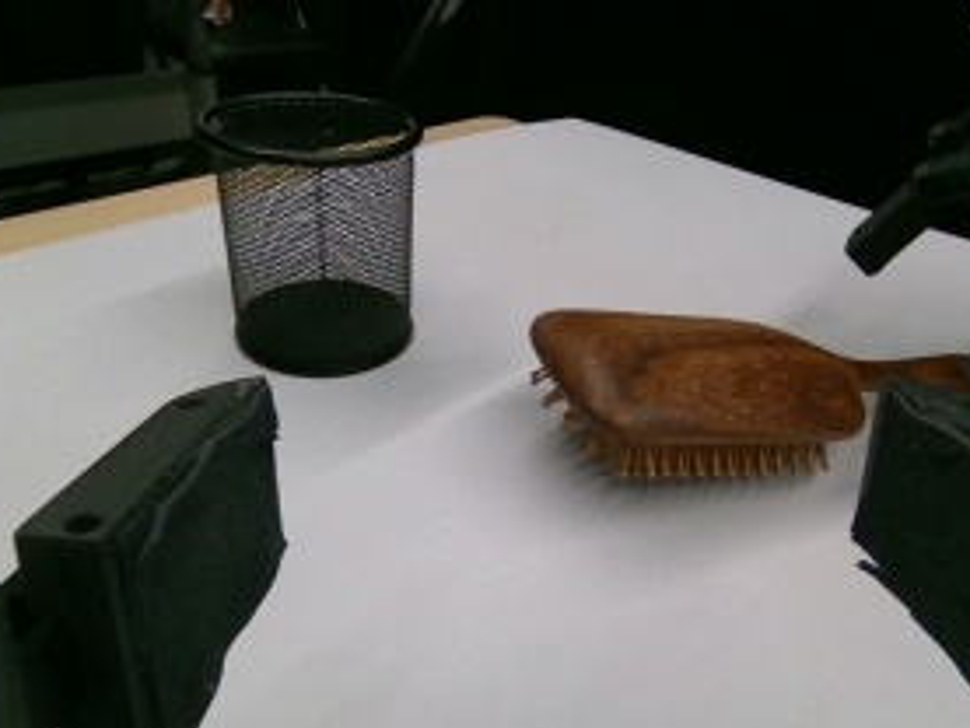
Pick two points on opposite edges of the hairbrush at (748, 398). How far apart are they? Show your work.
True size ≈ 6.2 cm
Opposite edges: (745, 473), (753, 323)
Size in pixels = √((753 − 745)² + (473 − 323)²) = 150 px
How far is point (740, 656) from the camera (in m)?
0.238
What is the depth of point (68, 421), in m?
0.296
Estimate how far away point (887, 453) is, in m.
0.096
